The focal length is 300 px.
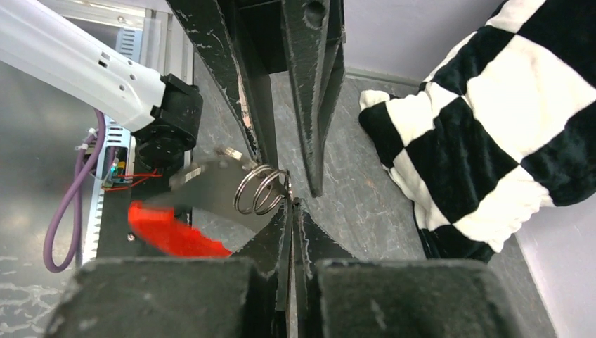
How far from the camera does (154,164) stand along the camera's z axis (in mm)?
431

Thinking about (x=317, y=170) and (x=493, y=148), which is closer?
(x=317, y=170)

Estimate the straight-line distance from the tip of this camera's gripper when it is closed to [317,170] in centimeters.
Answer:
2.1

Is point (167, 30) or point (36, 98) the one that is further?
point (167, 30)

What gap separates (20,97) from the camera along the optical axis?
1.419 ft

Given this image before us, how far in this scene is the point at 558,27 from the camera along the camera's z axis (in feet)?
1.483

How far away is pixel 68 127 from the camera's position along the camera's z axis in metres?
0.440

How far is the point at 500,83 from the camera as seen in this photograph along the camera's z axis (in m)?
0.492

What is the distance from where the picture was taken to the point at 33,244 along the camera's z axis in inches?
14.50

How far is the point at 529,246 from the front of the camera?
68.1 centimetres

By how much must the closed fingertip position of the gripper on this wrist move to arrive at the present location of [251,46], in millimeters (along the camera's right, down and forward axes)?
(-21, -79, 2)

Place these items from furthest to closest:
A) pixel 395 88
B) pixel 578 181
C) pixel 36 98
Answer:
pixel 395 88, pixel 578 181, pixel 36 98

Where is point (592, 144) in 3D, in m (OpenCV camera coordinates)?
(0.453, -0.039, 0.461)

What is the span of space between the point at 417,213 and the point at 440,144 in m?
0.155

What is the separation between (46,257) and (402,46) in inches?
31.21

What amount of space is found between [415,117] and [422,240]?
234 millimetres

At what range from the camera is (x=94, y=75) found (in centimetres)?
28.9

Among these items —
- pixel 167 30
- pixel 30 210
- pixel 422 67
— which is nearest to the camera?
pixel 30 210

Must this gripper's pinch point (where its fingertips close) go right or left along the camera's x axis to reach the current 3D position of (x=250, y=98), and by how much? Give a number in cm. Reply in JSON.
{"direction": "left", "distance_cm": 1.8}

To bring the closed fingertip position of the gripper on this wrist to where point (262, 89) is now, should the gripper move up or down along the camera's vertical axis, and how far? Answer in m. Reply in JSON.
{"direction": "up", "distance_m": 0.059}

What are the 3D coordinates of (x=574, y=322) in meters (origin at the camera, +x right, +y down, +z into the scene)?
(0.563, 0.309, 0.612)

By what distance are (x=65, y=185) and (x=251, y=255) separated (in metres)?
0.443

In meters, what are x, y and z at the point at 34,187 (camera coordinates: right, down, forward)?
(-0.342, 0.023, 0.393)

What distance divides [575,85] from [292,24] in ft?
1.721

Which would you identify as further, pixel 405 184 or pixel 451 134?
pixel 405 184

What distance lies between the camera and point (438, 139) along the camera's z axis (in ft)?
1.675

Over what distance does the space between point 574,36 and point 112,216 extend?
703mm
